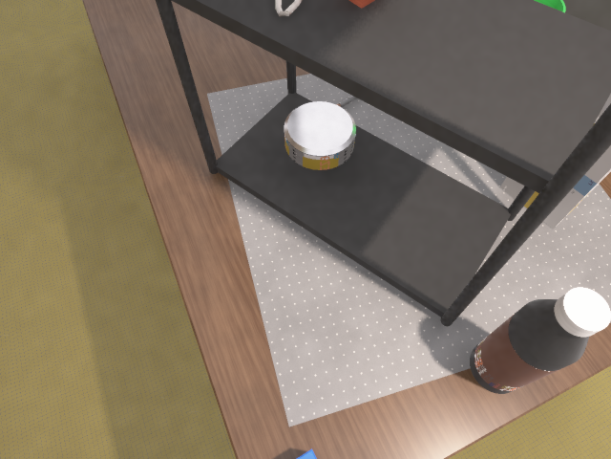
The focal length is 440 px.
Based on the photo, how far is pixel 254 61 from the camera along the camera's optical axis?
0.643m

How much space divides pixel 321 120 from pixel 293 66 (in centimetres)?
9.0

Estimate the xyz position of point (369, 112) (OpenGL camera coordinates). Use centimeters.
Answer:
(8.7, 15.8, -59.3)

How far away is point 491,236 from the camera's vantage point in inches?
19.00

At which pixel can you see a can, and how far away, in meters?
(319, 135), 0.511 meters

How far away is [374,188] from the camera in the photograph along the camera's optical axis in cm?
51.5

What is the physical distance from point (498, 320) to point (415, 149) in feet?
0.763

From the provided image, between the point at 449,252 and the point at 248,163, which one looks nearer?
the point at 449,252

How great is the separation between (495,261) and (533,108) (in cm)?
10.9

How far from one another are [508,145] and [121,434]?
1.097 metres

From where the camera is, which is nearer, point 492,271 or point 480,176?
point 492,271

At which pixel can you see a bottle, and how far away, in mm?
[538,340], 311 mm

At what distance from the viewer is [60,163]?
57.09 inches

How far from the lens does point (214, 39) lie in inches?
26.29

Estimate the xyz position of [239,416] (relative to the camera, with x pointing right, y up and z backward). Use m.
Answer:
(-0.060, -0.170, -0.406)

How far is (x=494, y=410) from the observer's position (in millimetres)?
405

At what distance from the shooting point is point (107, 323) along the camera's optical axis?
1.183m

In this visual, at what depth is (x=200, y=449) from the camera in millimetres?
1031

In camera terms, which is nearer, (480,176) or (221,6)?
(221,6)
